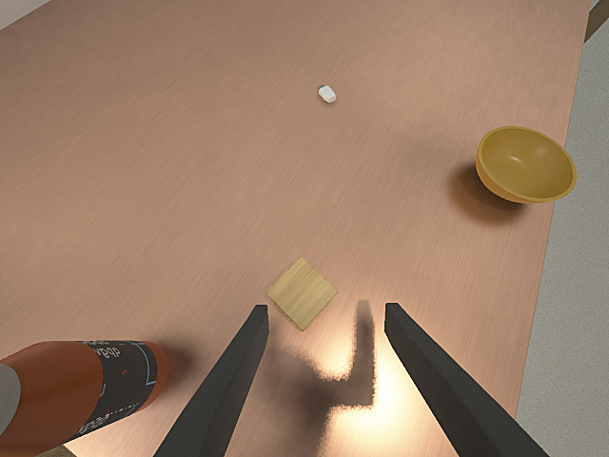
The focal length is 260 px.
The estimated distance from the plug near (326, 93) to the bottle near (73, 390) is 0.308 m.
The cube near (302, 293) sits 0.171 m from the camera.
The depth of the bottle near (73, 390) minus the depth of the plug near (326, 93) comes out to -0.175 m.
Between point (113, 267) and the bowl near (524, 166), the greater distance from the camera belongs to the bowl near (524, 166).
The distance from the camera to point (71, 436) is 0.116 m.
